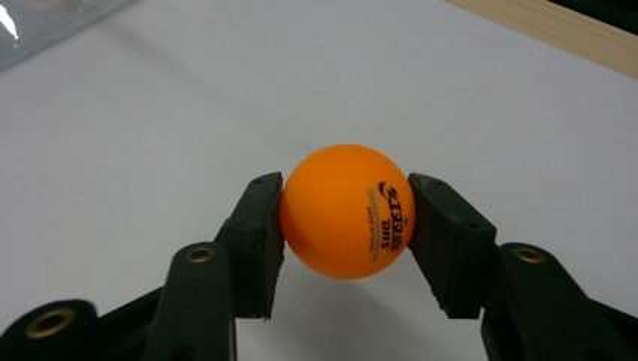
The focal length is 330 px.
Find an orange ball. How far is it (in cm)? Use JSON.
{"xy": [346, 206], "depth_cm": 7.4}
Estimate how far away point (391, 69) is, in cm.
21.0
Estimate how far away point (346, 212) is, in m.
0.074
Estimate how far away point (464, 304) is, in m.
0.073
